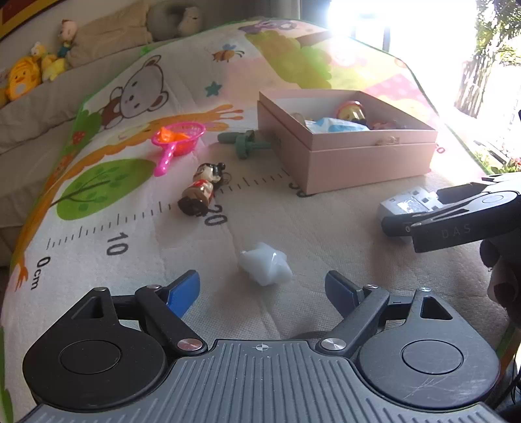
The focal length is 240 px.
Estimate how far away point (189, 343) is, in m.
0.062
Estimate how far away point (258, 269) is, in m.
0.160
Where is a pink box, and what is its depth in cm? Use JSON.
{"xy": [322, 162], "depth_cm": 23.0}
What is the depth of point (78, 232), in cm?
21.6
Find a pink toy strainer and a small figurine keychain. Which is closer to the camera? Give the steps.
Pink toy strainer: pixel (194, 129), depth ≈ 35.1 cm
Small figurine keychain: pixel (196, 198), depth ≈ 22.3 cm
Comparison: 22.3 < 35.1
Closer: small figurine keychain
